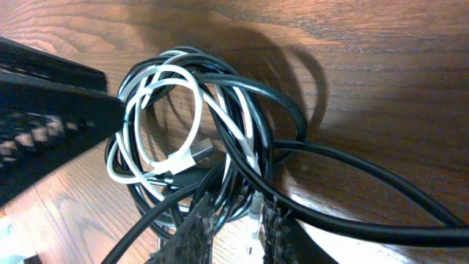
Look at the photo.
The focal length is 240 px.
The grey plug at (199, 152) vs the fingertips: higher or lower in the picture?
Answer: higher
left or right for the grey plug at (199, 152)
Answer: left
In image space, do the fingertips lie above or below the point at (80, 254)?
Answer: above
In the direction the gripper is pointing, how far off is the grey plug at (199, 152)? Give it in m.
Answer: 0.045 meters
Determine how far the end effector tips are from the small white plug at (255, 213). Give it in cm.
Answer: 1.0 centimeters
